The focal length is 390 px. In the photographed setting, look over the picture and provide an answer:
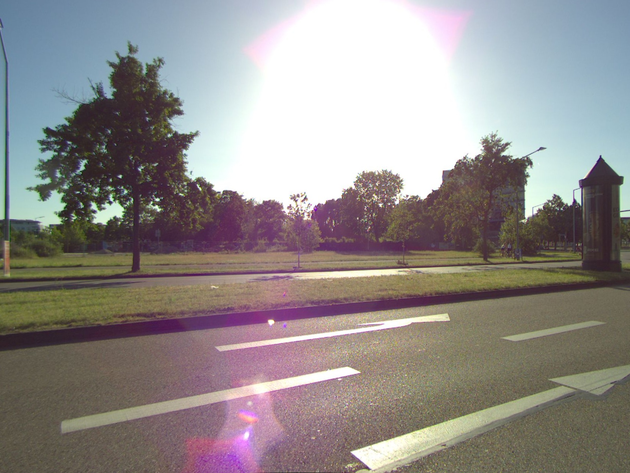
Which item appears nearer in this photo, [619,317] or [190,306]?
[190,306]

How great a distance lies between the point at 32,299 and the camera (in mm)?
7605

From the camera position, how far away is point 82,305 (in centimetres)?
682

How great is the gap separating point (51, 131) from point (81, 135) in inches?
52.1

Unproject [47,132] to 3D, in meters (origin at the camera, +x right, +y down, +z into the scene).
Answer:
(-12.96, -4.83, 18.45)

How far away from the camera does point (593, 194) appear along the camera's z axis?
18877 millimetres

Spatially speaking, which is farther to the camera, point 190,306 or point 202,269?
point 202,269

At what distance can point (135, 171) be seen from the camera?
20501 mm

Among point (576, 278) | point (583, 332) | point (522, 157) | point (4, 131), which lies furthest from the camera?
point (522, 157)

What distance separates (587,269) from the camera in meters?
16.8

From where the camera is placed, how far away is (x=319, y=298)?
814 cm

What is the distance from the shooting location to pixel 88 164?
21.0m

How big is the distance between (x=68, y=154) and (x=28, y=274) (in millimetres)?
6475

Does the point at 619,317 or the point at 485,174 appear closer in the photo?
the point at 619,317

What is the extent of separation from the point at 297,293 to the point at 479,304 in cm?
420

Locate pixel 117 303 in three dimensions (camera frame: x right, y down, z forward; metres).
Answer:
(-3.68, 1.20, 7.11)

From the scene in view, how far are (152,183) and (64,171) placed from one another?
168 inches

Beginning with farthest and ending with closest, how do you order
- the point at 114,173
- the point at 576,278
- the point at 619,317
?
the point at 114,173
the point at 576,278
the point at 619,317

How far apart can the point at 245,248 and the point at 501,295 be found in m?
58.1

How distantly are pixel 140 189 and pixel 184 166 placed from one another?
2.69 metres

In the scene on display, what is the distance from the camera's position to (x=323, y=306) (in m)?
7.90

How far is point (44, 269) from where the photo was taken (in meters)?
20.0

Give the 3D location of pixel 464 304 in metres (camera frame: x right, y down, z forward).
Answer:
(3.41, 1.51, 8.97)
